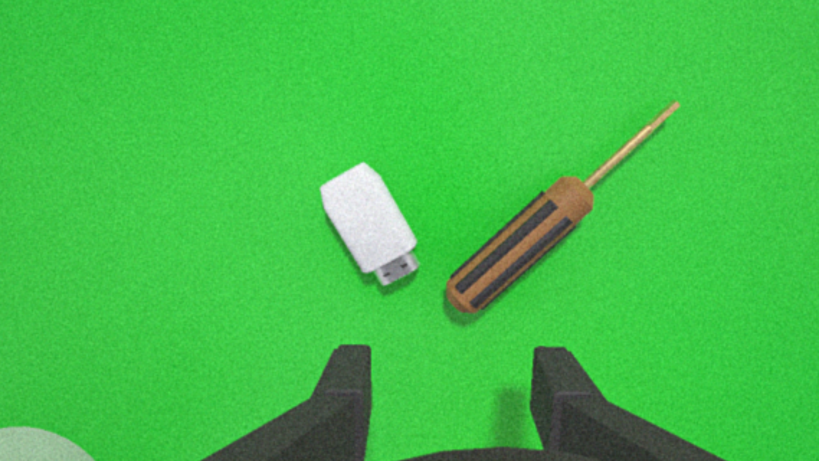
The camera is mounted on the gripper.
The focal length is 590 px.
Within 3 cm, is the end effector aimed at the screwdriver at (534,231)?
no
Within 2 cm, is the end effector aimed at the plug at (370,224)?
no
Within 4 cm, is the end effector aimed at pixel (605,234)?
no
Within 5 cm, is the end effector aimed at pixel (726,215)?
no
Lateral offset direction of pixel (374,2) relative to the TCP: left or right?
Going by the photo, left.
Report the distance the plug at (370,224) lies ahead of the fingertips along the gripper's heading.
Close to 0.030 m.
